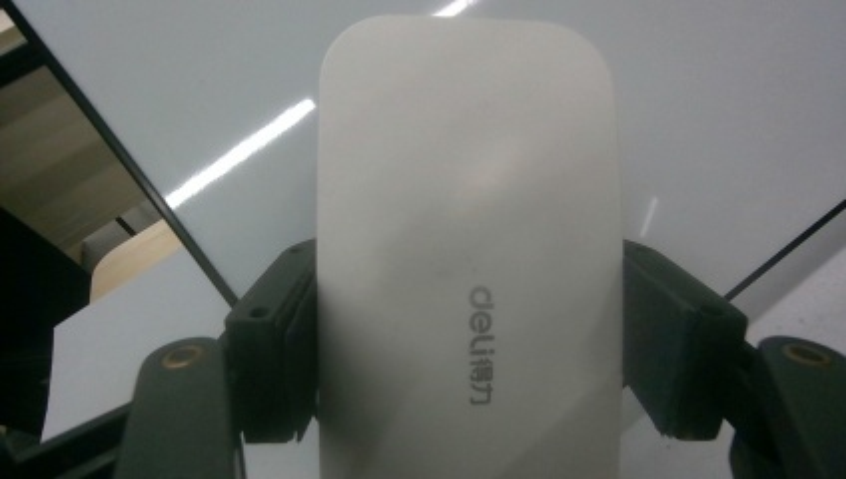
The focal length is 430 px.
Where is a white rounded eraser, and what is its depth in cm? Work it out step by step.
Location: (469, 248)
Endpoints: (318, 247), (621, 247)
Size in pixels = 621 - 318 = 303 px
Real size ~ 5.8 cm
Depth = focal length * real size / size in pixels = 430 * 5.8 / 303 = 8.2 cm
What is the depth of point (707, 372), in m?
0.067
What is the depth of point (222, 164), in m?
0.127
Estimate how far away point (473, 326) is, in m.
0.080
